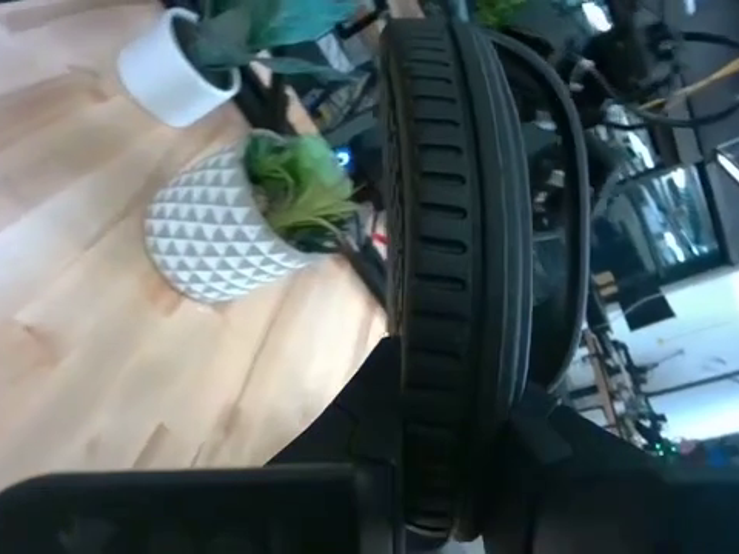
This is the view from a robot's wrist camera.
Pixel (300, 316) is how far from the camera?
roughly 0.636 m
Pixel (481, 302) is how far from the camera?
roughly 0.079 m
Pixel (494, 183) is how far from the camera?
roughly 0.080 m
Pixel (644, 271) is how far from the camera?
roughly 4.942 m
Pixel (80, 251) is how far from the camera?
roughly 0.407 m
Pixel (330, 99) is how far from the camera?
roughly 2.724 m
